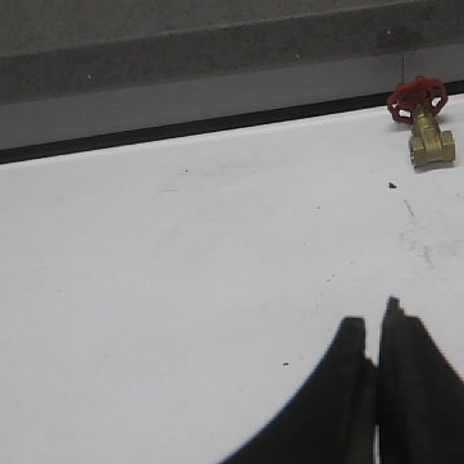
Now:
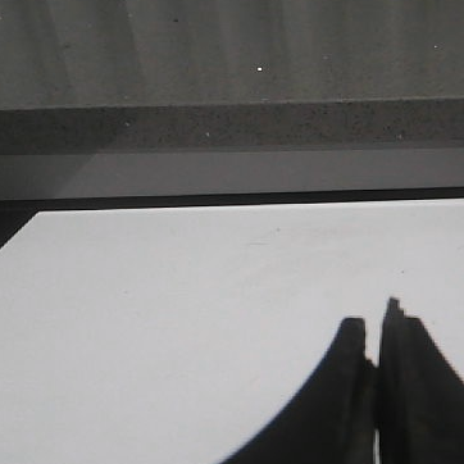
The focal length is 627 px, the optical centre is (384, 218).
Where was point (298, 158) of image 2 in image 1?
[193, 88]
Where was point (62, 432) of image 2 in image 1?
[11, 433]
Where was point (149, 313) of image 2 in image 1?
[69, 289]
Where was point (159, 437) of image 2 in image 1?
[106, 425]
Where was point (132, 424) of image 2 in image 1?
[77, 415]
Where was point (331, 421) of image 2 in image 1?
on the gripper
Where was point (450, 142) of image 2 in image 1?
[350, 55]
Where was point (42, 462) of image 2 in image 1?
out of view
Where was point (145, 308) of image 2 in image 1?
[64, 284]
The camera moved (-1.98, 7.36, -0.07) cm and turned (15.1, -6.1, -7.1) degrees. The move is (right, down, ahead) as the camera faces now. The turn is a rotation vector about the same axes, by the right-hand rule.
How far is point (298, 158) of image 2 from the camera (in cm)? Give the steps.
Same point in image 1: (193, 88)
Lens distortion: small
Corrected for the turn = (193, 88) rotated by (-15.1, 6.1, 7.1) degrees = (274, 239)
Shift in y = 239 - 158 = 81 px
Pixels from centre = 239 - 218 = 21 px
Depth = (focal length * move down - pixels from centre * move ahead) / shift = (627 * 7.36 - 21 * (-0.07)) / 81 = (4614.72 - (-1.47)) / 81 = 4616.19 / 81 = 57.0 cm
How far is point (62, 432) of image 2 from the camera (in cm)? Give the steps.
Same point in image 1: (11, 433)
Lens distortion: small
Corrected for the turn = (11, 433) rotated by (-15.1, 6.1, 7.1) degrees = (22, 570)
Shift in y = 570 - 432 = 138 px
Pixels from centre = 570 - 218 = 352 px
Depth = (focal length * move down - pixels from centre * move ahead) / shift = (627 * 7.36 - 352 * (-0.07)) / 138 = (4614.72 - (-24.64)) / 138 = 4639.36 / 138 = 33.6 cm
